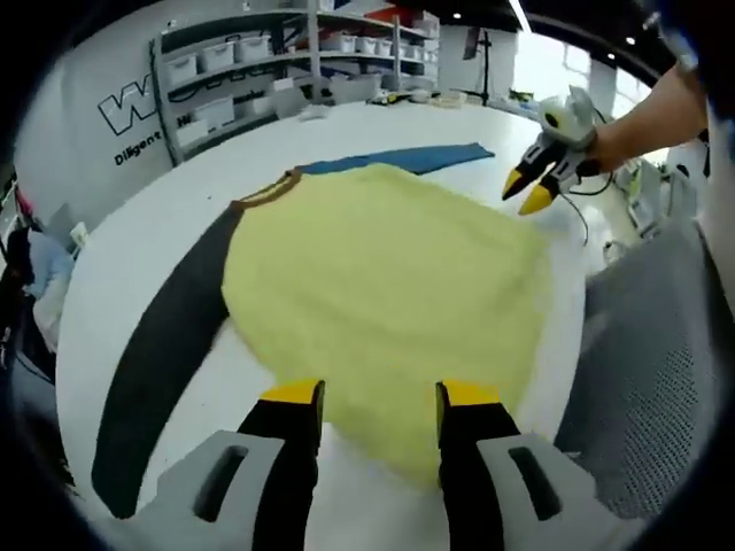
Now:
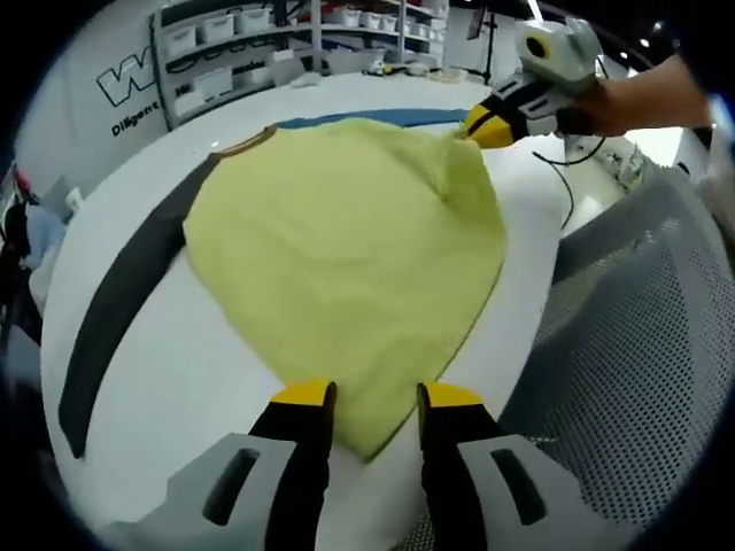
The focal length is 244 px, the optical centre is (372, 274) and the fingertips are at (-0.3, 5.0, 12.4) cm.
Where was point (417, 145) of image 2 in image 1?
[451, 196]
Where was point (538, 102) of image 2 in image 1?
[562, 166]
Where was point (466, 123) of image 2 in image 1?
[505, 185]
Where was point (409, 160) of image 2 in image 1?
[446, 213]
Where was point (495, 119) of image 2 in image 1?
[536, 187]
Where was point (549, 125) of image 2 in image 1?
[573, 181]
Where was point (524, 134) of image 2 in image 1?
[557, 193]
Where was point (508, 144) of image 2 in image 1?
[547, 204]
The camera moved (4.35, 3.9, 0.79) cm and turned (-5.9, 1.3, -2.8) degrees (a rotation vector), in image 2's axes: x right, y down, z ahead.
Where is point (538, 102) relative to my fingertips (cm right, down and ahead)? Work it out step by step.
Same point in image 1: (562, 166)
Lens distortion: too large to triangulate
Estimated depth: about 14.4 cm
Right of the camera: about 15.5 cm
Down from the camera: about -16.1 cm
Offset = (right, down, depth) - fingertips = (15.5, -16.1, 14.4) - (-0.3, 5.0, 12.4) = (15.8, -21.1, 2.0) cm
Would closing now pinch that exact spot? no
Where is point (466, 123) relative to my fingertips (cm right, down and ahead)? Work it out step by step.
Same point in image 1: (505, 185)
Lens distortion: too large to triangulate
Estimated depth: about 19.1 cm
Right of the camera: about 9.2 cm
Down from the camera: about -14.7 cm
Offset = (right, down, depth) - fingertips = (9.2, -14.7, 19.1) - (-0.3, 5.0, 12.4) = (9.5, -19.7, 6.7) cm
Would closing now pinch that exact spot? no
